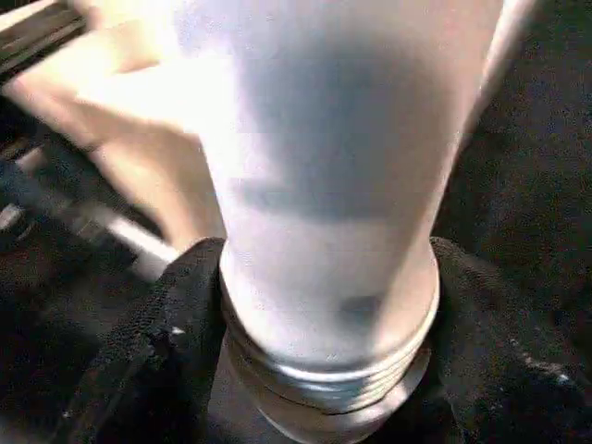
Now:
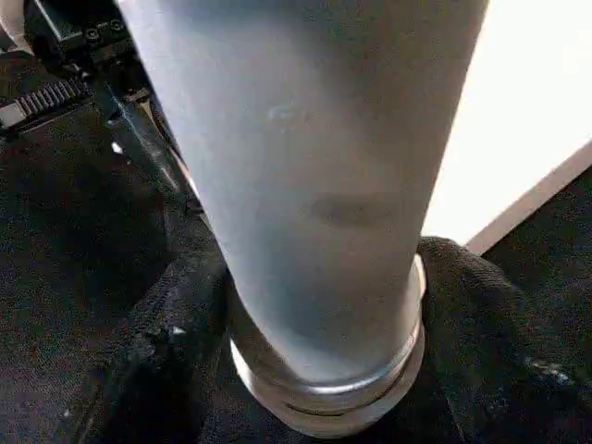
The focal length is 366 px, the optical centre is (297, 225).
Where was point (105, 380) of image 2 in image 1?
on the gripper
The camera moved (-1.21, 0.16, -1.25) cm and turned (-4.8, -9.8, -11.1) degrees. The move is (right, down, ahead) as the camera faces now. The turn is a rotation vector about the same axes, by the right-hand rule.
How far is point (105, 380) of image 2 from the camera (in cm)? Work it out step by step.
Same point in image 1: it moves with the camera, so can't triangulate
Estimated depth ≈ 5.7 cm
